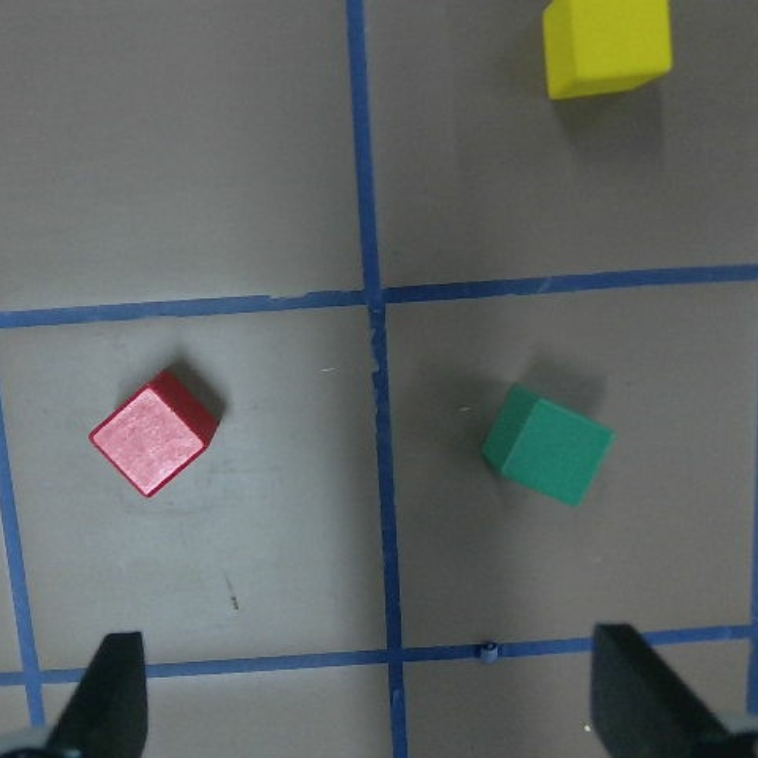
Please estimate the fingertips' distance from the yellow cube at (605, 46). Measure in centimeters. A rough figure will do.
approximately 34 cm
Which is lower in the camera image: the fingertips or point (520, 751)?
point (520, 751)
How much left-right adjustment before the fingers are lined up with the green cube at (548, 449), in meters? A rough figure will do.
right by 0.12 m
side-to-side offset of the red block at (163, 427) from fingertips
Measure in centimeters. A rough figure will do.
left by 9 cm
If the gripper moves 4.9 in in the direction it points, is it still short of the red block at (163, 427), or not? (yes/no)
yes
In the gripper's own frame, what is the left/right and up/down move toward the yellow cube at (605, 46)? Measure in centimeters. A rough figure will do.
right by 14 cm and up by 20 cm
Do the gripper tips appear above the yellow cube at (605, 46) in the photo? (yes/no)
no
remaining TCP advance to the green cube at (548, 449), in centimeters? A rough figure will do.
approximately 25 cm
